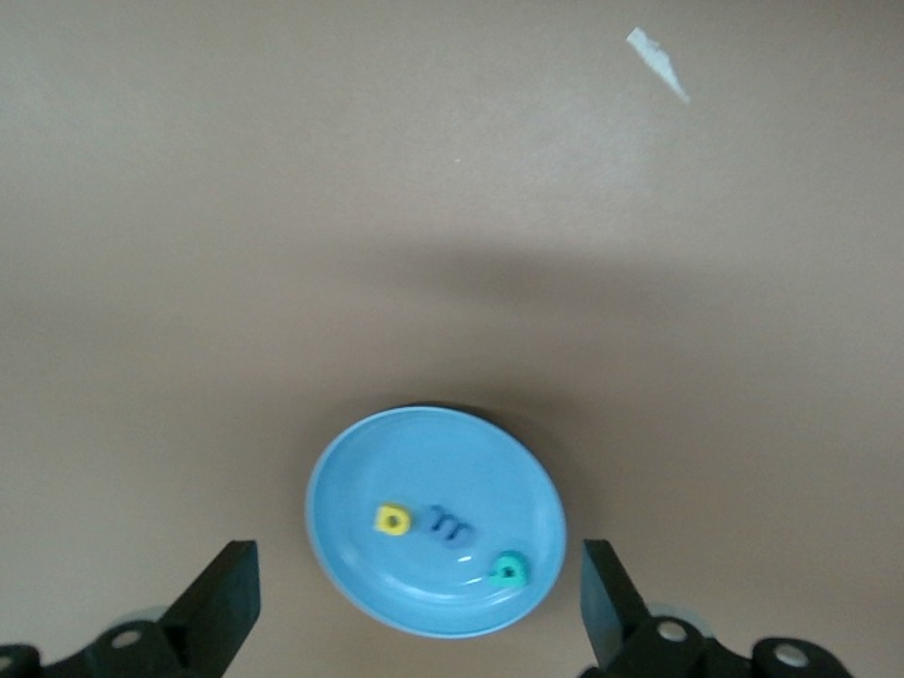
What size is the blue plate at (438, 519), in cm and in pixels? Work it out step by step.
True size ≈ 19.9 cm
Edge pixels: (308, 522), (564, 522)
Apparent size = 564 − 308 = 256 px
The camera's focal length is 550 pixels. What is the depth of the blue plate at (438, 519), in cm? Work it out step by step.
Depth = focal length × true size / apparent size = 550 × 19.9 / 256 = 42.8 cm
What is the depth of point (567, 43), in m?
0.34
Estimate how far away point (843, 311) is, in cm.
35.4
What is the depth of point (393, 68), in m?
0.36
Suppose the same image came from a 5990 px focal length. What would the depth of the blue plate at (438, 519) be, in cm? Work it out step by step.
Depth = focal length × true size / apparent size = 5990 × 19.9 / 256 = 465.6 cm
